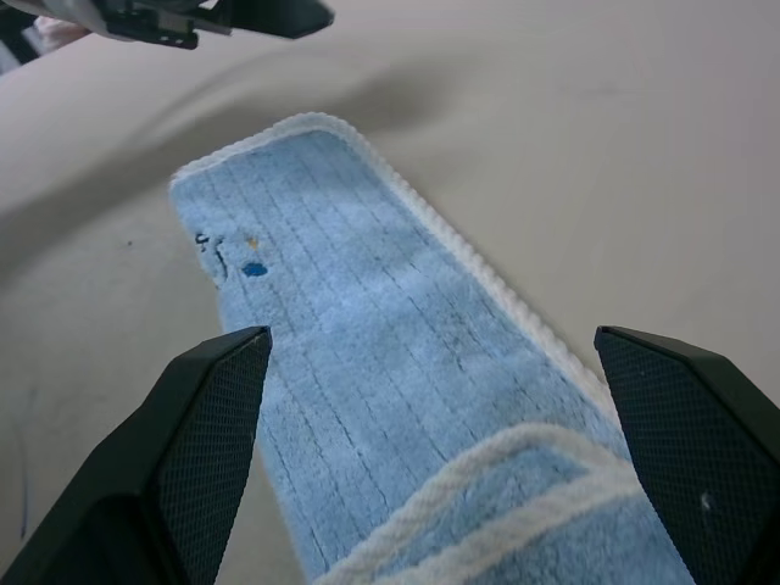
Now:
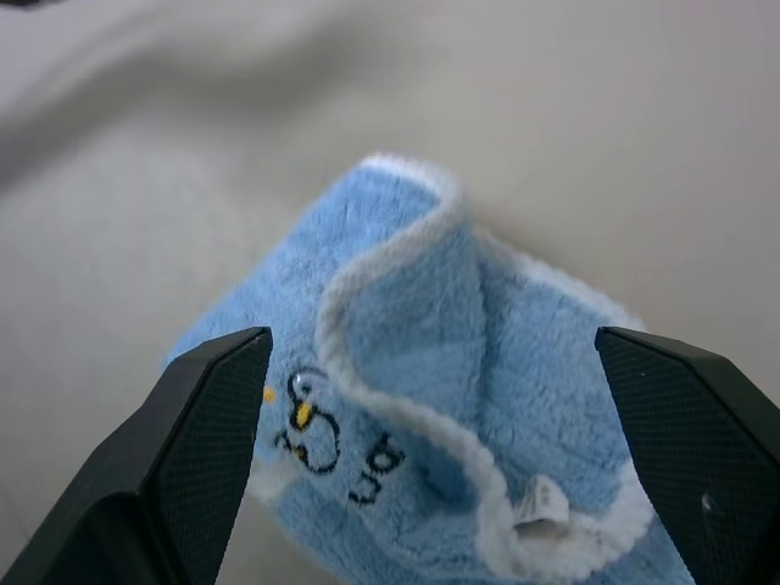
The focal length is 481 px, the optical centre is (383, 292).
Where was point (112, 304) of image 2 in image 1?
hidden
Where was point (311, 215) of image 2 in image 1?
moved
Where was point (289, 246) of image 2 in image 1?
moved
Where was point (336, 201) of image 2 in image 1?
moved
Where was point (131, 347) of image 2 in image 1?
hidden
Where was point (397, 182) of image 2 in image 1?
moved
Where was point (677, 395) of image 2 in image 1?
on the gripper
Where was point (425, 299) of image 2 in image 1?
moved
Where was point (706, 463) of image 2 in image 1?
on the gripper
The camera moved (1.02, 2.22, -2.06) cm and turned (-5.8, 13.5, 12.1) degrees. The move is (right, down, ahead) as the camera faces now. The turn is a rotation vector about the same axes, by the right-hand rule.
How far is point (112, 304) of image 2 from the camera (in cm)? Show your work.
Same point in image 1: hidden, so can't triangulate
Depth ≈ 20.5 cm
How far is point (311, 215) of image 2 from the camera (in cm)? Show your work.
Same point in image 1: it moved, so can't triangulate
Depth ≈ 17.1 cm
